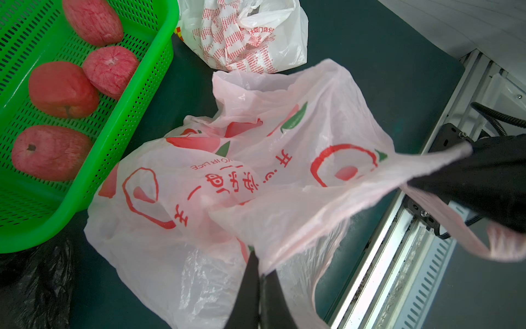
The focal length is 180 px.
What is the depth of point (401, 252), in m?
0.33
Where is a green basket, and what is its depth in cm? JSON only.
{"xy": [52, 40], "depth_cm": 31.3}
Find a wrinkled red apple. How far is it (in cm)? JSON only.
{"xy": [63, 94], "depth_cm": 24.6}
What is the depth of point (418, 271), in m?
0.33
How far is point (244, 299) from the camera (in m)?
0.07
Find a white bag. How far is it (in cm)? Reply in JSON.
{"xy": [249, 36], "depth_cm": 28.6}
